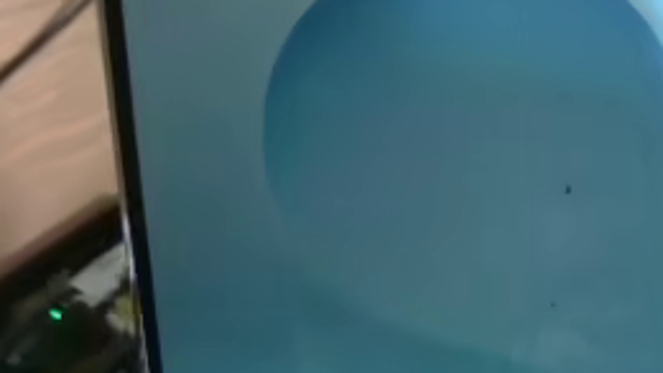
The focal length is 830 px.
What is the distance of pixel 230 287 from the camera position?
0.304 ft

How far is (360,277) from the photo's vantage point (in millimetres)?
90

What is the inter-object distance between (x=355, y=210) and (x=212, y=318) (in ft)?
0.07

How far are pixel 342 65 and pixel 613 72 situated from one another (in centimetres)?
2.7

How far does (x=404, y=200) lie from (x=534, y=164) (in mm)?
14

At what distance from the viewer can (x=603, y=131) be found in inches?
3.15

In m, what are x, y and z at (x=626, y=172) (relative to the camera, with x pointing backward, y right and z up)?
(-0.081, 0.030, 0.001)

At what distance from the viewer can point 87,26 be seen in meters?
0.40

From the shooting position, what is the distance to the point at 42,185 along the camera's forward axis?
481mm

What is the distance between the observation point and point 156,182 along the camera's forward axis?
8.9 centimetres

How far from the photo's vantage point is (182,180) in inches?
3.49

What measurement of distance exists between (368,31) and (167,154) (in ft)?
0.08

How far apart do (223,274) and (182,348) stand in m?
0.01

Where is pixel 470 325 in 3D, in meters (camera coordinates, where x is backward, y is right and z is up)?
(-0.091, 0.015, -0.015)

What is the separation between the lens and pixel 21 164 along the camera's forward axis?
17.46 inches

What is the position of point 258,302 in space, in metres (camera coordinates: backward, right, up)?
(-0.093, -0.007, -0.012)

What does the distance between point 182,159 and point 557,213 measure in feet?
0.13

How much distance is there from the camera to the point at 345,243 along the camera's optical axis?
8.9 cm
